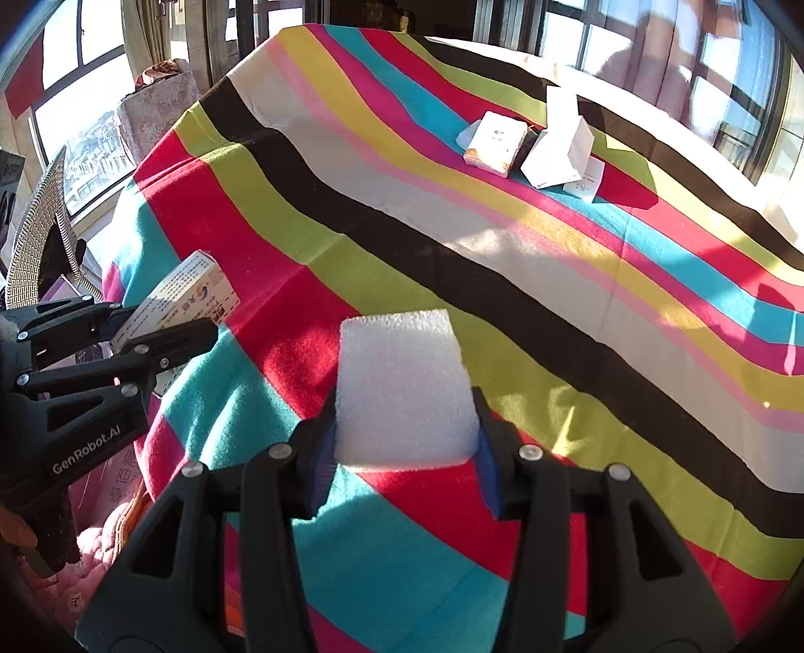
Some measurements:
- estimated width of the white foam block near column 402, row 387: 0.047 meters
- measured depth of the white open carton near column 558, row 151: 0.256 meters
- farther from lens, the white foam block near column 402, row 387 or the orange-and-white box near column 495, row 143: the orange-and-white box
